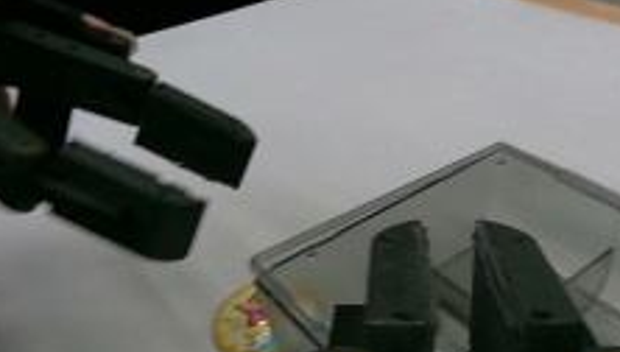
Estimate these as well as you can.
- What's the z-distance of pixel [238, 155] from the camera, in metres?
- 0.222 metres.
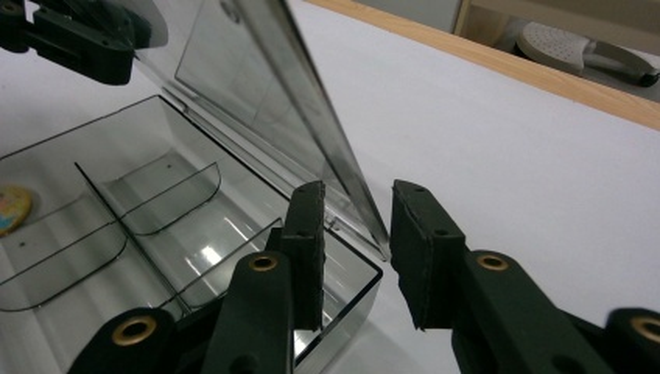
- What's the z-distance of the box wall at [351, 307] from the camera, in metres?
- 0.123 metres.
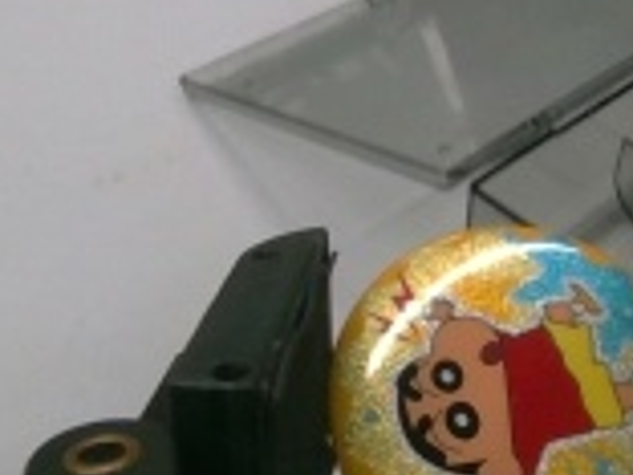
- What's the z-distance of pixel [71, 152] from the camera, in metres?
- 0.273 metres.
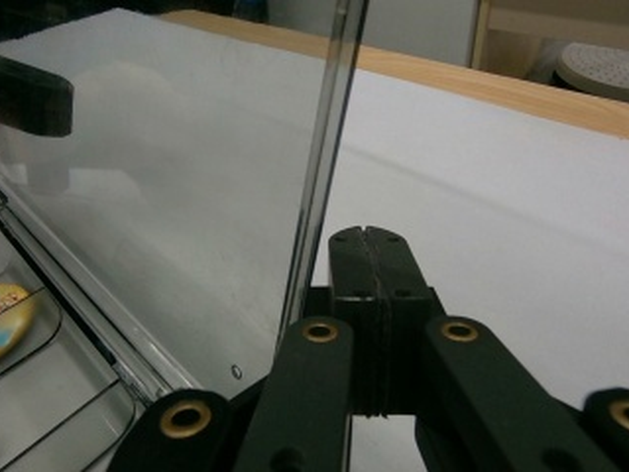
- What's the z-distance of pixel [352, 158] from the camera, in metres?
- 0.257 metres.
